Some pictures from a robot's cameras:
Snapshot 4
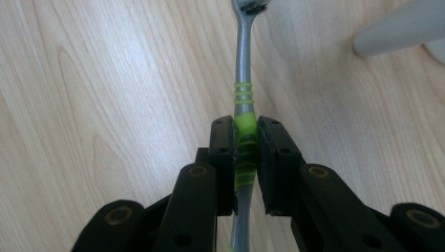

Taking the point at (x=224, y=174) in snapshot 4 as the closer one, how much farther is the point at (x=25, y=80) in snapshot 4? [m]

roughly 0.067 m

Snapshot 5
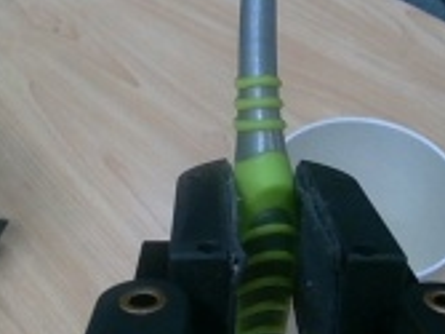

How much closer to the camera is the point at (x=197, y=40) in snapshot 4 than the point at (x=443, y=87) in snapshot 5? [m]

0.244 m

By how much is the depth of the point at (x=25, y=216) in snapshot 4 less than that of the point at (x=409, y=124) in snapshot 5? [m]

0.209 m

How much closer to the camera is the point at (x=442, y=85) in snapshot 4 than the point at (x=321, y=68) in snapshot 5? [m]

0.258 m

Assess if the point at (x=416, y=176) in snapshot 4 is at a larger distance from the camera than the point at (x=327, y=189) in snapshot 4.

yes

